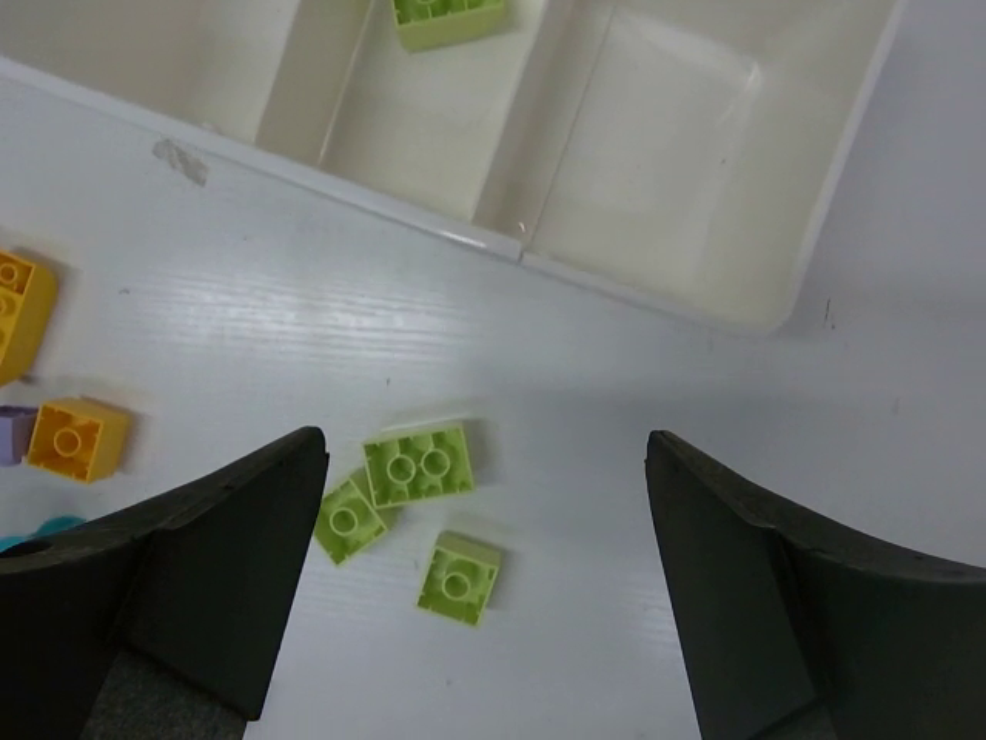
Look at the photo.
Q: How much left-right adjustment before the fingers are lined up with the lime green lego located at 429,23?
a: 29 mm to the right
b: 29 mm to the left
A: b
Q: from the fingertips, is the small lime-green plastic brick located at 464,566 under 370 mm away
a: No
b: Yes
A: b
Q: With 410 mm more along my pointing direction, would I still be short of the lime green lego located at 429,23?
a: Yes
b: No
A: b
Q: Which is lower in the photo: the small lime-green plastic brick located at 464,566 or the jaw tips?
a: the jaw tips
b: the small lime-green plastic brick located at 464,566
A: b
